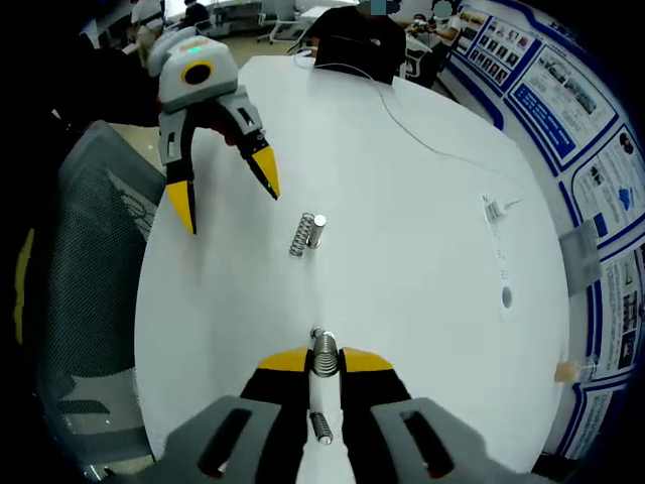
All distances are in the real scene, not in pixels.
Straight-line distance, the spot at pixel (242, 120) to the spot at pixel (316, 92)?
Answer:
312 millimetres
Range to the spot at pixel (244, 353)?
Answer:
196 millimetres
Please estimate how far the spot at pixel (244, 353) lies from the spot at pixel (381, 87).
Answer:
645 millimetres
